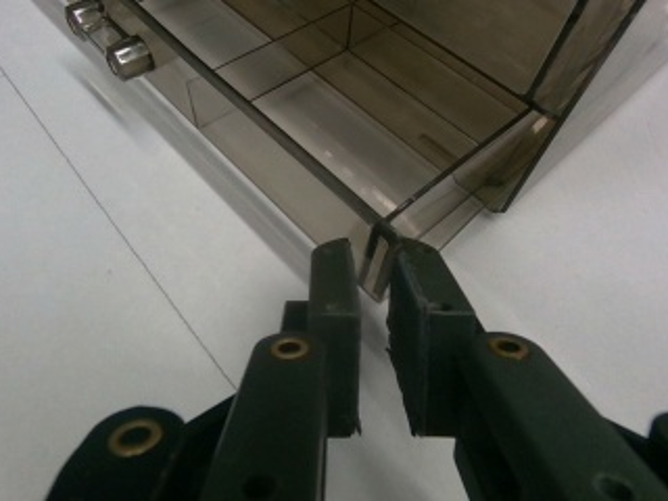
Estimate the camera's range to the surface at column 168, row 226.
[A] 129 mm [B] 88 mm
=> [A] 129 mm
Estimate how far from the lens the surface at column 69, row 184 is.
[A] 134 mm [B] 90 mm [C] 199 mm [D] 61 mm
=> [A] 134 mm
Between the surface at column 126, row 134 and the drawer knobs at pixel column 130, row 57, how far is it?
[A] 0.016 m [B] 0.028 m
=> [B] 0.028 m
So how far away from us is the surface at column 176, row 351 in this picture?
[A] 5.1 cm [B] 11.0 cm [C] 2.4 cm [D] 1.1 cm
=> [B] 11.0 cm
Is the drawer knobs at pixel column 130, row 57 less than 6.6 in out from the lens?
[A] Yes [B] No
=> [A] Yes
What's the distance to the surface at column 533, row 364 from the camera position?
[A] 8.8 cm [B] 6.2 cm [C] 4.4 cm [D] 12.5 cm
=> [B] 6.2 cm
